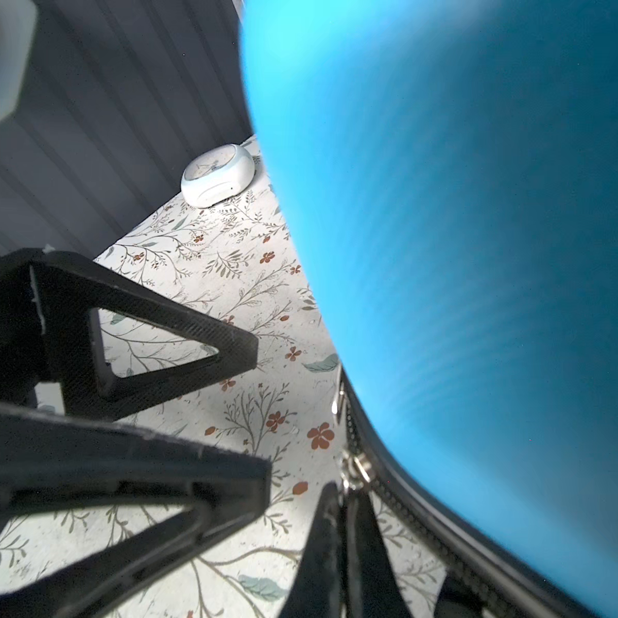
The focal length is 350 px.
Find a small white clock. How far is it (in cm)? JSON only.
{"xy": [217, 174], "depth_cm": 44.9}
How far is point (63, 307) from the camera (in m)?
0.123
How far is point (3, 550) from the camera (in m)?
0.232
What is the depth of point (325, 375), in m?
0.242
